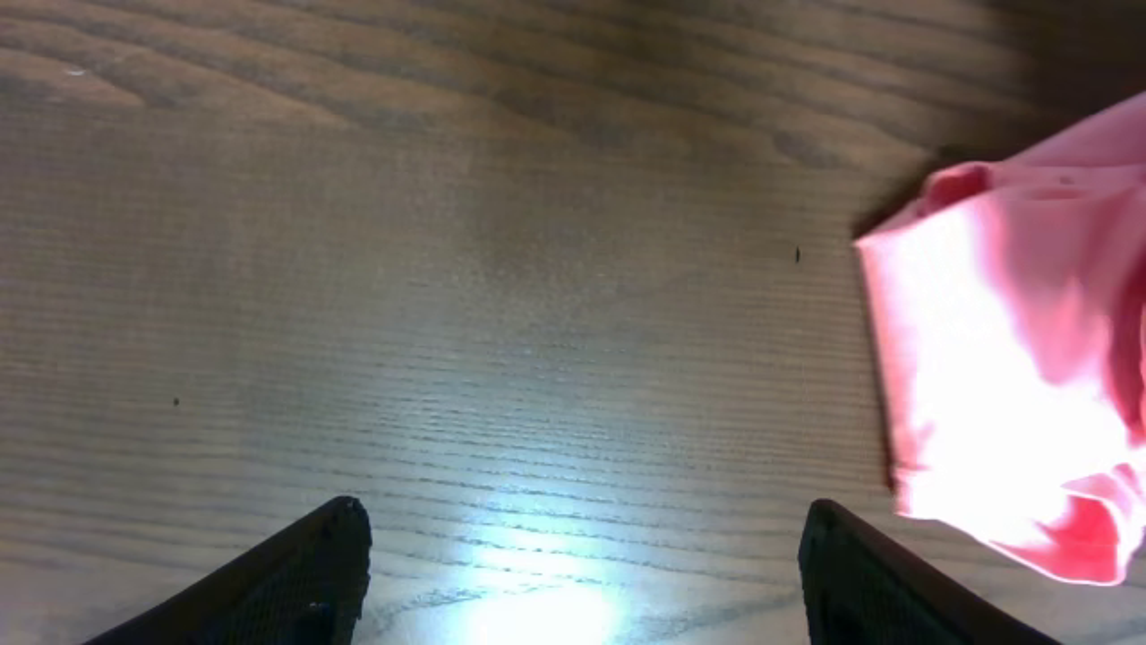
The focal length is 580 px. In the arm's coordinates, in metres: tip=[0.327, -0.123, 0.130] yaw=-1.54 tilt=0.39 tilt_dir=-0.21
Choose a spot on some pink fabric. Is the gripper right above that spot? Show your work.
Pink fabric: pixel (1005, 266)
Spot straight below the gripper: (539, 381)
Gap right in the image ≈ 0.182 m
Gap up in the image ≈ 0.048 m
Image right, in the arm's axes = (cos(yaw), sin(yaw)) = (cos(-1.54), sin(-1.54)) = (0.031, -1.000)
Image up, in the arm's axes = (-sin(yaw), cos(yaw)) = (1.000, 0.031)
Move = gap right × image right + gap up × image up = 0.182 × (0.031, -1.000) + 0.048 × (1.000, 0.031) = (0.054, -0.181) m
Goal = tip + move = (0.327, -0.123) + (0.054, -0.181) = (0.381, -0.304) m
Length of the move = √(0.054² + (-0.181)²) = 0.189 m
Lined up (within 0.02 m)? 0.189 ≥ 0.02, so no
